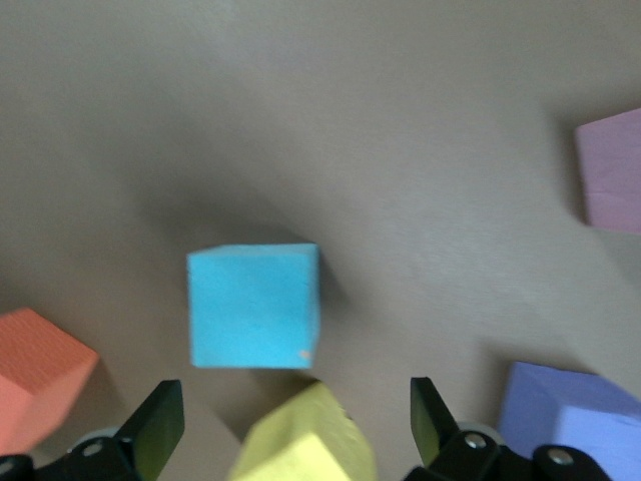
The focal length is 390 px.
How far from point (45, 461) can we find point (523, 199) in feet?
1.21

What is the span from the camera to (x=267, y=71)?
9.40 inches

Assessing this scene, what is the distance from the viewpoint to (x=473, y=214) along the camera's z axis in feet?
0.79

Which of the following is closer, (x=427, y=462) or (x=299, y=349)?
(x=427, y=462)

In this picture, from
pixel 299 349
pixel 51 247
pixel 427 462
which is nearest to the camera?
pixel 427 462

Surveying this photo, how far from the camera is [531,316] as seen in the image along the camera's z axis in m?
0.24

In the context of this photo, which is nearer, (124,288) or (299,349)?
(299,349)

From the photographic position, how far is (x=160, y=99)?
24.4 cm

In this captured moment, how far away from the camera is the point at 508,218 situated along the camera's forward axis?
0.784 ft

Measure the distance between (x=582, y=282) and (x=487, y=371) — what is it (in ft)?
0.27

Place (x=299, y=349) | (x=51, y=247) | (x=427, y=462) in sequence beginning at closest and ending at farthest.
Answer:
(x=427, y=462)
(x=299, y=349)
(x=51, y=247)

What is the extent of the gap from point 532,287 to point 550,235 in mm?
34

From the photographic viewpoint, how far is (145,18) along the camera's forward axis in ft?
0.79

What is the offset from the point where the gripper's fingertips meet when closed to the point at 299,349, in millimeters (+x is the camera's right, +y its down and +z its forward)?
(0, -8, 24)

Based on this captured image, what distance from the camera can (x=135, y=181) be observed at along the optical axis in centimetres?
25.0

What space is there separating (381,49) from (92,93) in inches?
7.27

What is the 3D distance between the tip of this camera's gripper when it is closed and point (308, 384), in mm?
98

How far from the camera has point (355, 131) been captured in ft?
0.79

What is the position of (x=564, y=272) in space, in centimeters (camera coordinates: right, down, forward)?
(15.1, 1.9, 24.0)

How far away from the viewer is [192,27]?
0.24 meters

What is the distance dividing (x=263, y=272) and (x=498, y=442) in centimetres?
11.8

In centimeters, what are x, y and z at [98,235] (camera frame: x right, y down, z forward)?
(-14.8, -0.4, 25.4)

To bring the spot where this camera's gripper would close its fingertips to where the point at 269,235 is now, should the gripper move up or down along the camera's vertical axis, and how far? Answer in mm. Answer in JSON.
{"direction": "up", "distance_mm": 64}

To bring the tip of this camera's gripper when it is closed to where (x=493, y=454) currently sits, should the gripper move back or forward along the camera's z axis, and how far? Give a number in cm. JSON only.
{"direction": "back", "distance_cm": 6.6}

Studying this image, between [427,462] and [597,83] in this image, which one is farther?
[597,83]

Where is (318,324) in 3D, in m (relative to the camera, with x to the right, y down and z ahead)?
(-0.003, 0.053, 0.251)

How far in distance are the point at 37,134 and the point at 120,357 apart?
156 mm
